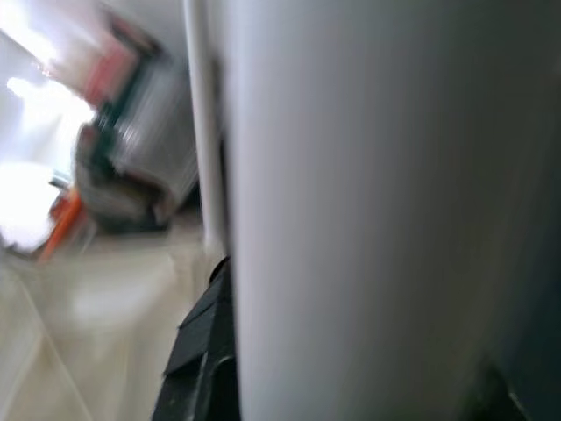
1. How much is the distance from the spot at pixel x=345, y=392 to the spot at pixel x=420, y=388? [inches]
0.7in.
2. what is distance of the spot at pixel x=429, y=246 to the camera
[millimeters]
67mm.
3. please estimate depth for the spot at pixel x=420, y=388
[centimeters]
7.9cm.
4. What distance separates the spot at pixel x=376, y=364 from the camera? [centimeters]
7.6cm.
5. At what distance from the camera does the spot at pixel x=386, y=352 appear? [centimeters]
7.5cm.
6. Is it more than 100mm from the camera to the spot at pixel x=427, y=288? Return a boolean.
False
